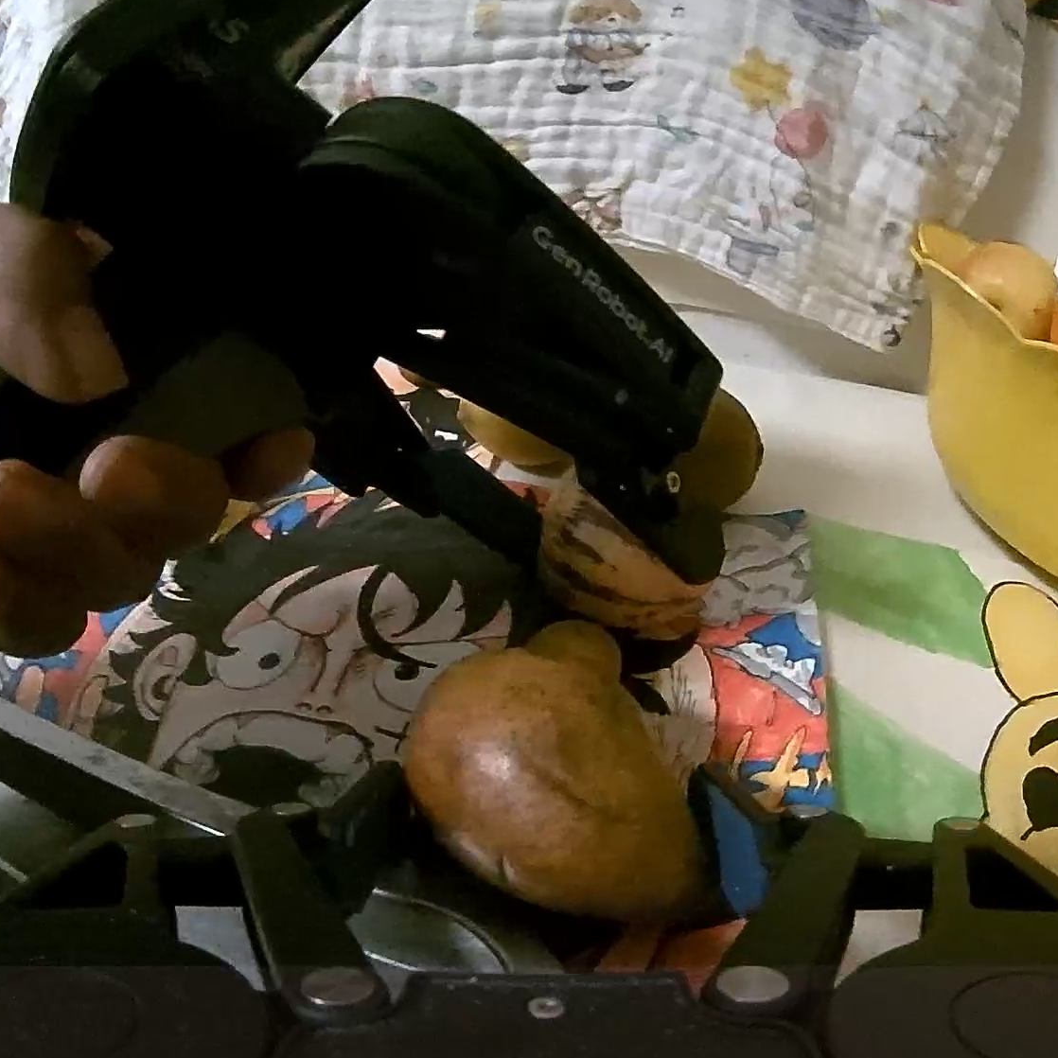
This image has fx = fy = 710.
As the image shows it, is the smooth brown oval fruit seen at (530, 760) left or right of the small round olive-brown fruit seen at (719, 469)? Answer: left
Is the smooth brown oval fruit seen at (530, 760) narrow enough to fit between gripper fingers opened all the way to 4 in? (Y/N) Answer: Y
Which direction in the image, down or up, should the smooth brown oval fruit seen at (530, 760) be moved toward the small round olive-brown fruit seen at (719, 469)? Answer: up
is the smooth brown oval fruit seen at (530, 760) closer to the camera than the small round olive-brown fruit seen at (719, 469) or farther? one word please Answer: closer
